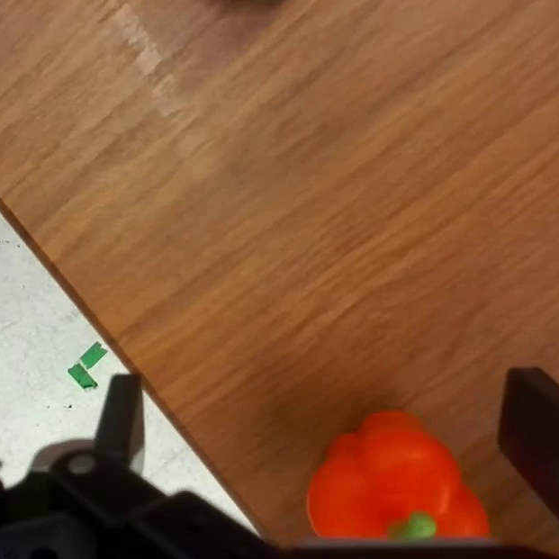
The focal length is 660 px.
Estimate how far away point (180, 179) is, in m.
0.237
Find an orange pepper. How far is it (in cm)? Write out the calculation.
Pixel: (391, 482)
Edge pixels: (312, 475), (463, 475)
Size in pixels = 463 − 312 = 151 px
Real size ≈ 4.4 cm
Distance = focal length × real size ÷ size in pixels = 660 × 4.4 ÷ 151 = 19.2 cm
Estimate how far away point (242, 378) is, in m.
0.244
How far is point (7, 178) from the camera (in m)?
0.247
